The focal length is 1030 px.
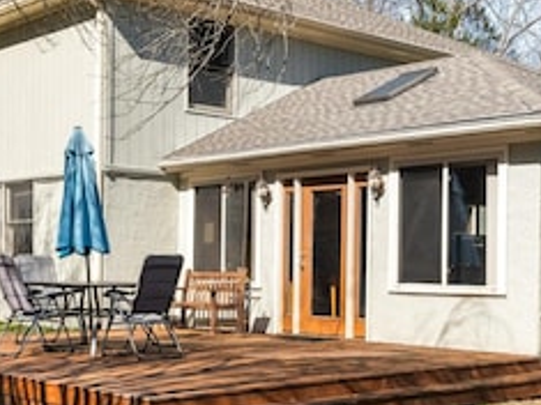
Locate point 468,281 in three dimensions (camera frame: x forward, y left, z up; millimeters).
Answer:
(10441, -2006, -802)

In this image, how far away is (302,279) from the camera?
12125 mm

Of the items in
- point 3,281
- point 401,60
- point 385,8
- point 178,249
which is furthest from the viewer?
point 385,8

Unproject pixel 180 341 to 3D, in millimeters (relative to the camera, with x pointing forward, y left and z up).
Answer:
(11188, 975, -1509)

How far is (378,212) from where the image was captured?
11212mm

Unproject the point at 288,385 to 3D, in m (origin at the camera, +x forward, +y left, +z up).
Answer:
(7.70, -0.14, -1.36)

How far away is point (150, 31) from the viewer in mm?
13364

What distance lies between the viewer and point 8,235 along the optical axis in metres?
14.9

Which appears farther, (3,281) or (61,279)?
(61,279)

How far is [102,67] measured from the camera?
13.0 metres

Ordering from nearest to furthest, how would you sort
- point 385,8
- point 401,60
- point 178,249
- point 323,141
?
point 323,141 < point 178,249 < point 401,60 < point 385,8

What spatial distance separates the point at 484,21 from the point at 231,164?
1474 centimetres

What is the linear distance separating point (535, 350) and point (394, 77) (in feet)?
15.5

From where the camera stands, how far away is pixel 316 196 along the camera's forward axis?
1202cm

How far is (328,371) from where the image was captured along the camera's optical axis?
8.42 meters

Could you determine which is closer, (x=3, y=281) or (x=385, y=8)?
(x=3, y=281)

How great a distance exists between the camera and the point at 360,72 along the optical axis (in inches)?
612

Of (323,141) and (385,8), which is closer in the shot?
(323,141)

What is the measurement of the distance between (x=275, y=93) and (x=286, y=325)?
4.03 metres

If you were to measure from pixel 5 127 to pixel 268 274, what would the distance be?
5.02m

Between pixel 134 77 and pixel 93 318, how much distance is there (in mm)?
4745

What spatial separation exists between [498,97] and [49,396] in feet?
18.0

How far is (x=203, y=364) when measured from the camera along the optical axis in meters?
8.92
